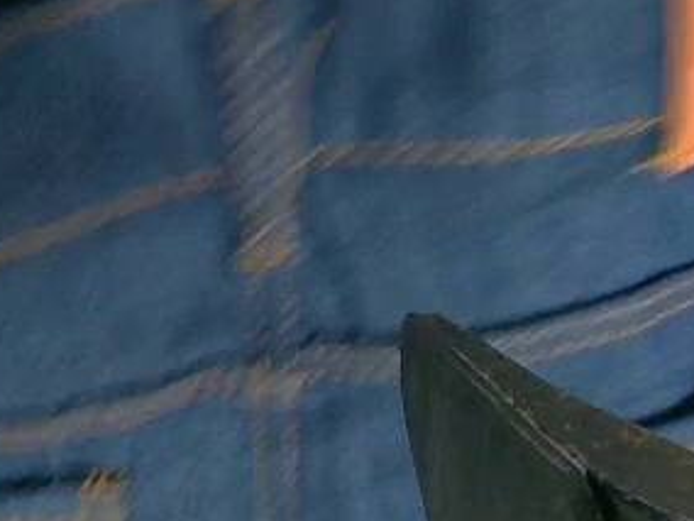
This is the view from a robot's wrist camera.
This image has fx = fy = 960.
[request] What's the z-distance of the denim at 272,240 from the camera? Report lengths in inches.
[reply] 7.2 in
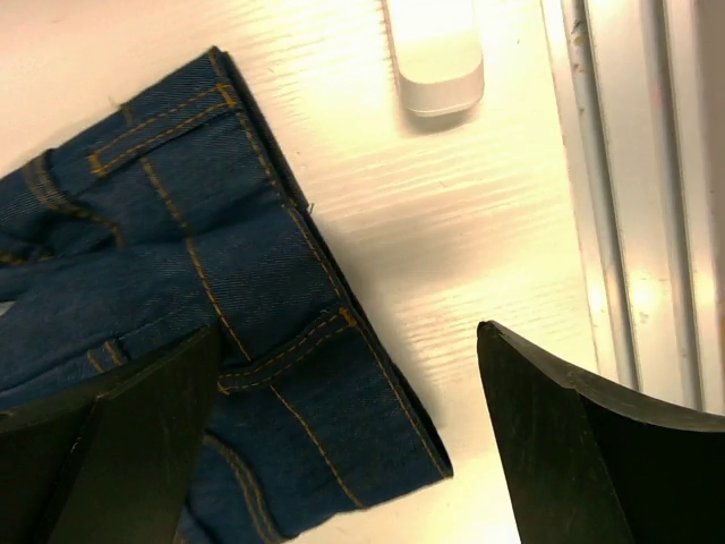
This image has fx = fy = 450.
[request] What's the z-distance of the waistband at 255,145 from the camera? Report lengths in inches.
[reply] 6.3 in
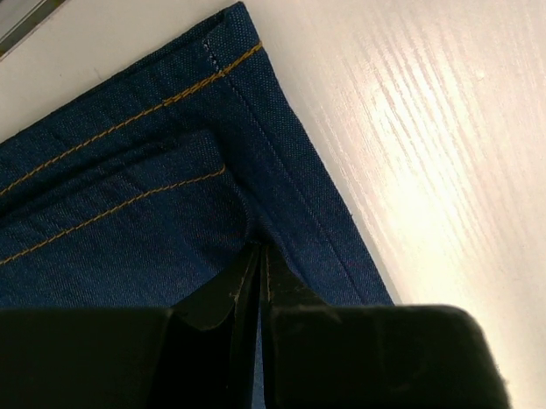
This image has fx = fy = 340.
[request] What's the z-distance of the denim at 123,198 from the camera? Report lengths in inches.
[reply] 5.4 in
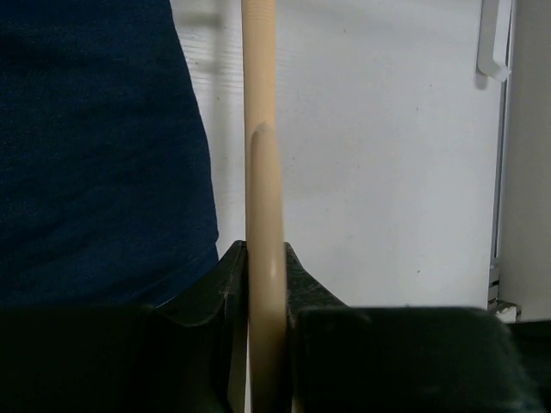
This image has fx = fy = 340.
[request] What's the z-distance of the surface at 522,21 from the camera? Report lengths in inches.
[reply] 19.1 in
